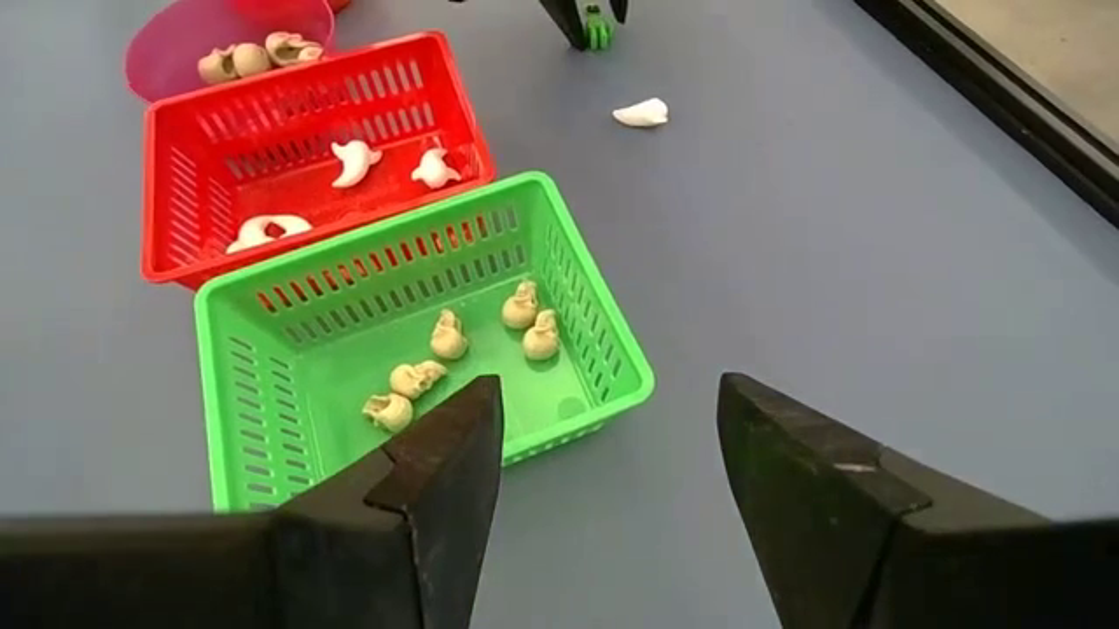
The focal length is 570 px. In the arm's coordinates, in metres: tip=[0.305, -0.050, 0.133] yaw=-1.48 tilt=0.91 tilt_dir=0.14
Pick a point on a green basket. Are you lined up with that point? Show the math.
Green basket: pixel (317, 317)
Spot straight below the gripper: (611, 540)
Gap right in the image ≈ -0.127 m
Gap up in the image ≈ 0.090 m
Image right, in the arm's axes = (cos(yaw), sin(yaw)) = (cos(-1.48), sin(-1.48)) = (0.091, -0.996)
Image up, in the arm's axes = (-sin(yaw), cos(yaw)) = (0.996, 0.091)
Move = gap right · image right + gap up · image up = -0.127 · (0.091, -0.996) + 0.090 · (0.996, 0.091) = (0.078, 0.135) m
Target = tip + move = (0.305, -0.050) + (0.078, 0.135) = (0.383, 0.085) m
Distance to move = √(0.078² + 0.135²) = 0.156 m
Lined up (within 0.02 m)? 0.156 ≥ 0.02, so no
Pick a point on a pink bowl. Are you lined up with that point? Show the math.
Pink bowl: pixel (196, 27)
Spot straight below the gripper: (611, 540)
Gap right in the image ≈ -0.241 m
Gap up in the image ≈ 0.291 m
Image right, in the arm's axes = (cos(yaw), sin(yaw)) = (cos(-1.48), sin(-1.48)) = (0.091, -0.996)
Image up, in the arm's axes = (-sin(yaw), cos(yaw)) = (0.996, 0.091)
Move = gap right · image right + gap up · image up = -0.241 · (0.091, -0.996) + 0.291 · (0.996, 0.091) = (0.268, 0.267) m
Target = tip + move = (0.305, -0.050) + (0.268, 0.267) = (0.573, 0.217) m
Distance to move = √(0.268² + 0.267²) = 0.378 m
Lined up (within 0.02 m)? 0.378 ≥ 0.02, so no
